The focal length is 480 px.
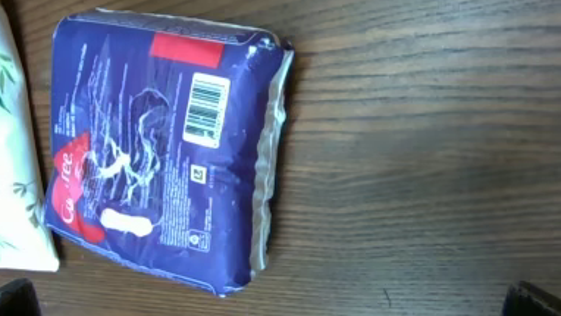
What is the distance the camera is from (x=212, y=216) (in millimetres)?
231

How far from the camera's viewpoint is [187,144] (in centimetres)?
22.7

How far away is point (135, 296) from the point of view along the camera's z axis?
327mm

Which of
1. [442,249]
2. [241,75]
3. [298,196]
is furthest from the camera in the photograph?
[298,196]

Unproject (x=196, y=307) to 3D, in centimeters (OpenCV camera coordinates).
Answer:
(-5.5, 9.6, 31.1)

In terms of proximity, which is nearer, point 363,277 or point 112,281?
point 363,277

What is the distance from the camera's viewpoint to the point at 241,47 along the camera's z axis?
21.7 centimetres

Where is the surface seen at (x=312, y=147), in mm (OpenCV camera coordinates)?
(17, -6, 267)

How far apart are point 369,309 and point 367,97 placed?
0.117 meters

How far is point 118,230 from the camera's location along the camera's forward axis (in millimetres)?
246

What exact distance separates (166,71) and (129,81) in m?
0.021

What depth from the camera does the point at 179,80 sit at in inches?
8.82

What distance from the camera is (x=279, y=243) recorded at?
11.14 inches

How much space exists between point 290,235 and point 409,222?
68 mm

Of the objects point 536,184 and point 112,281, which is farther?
point 112,281

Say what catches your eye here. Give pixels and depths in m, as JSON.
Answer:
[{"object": "barcode", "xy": [201, 108], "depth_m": 0.223}]

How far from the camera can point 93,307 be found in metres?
0.343

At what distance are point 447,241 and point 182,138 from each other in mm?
144
